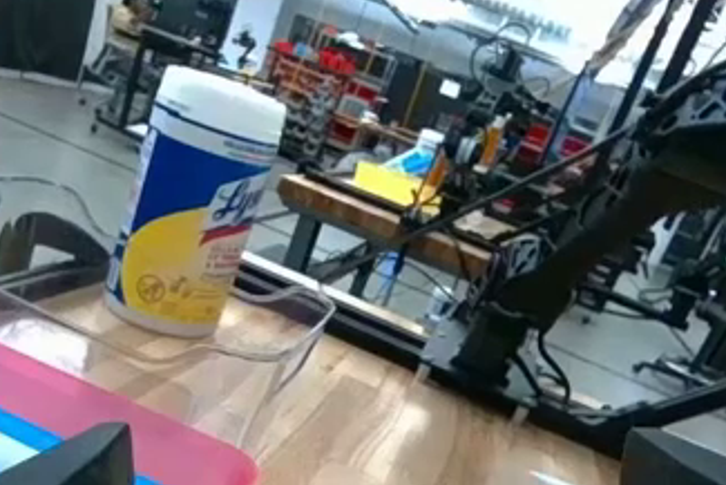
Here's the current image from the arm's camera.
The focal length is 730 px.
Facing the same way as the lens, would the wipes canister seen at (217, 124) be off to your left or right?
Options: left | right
left
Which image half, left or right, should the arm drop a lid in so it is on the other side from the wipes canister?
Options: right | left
right
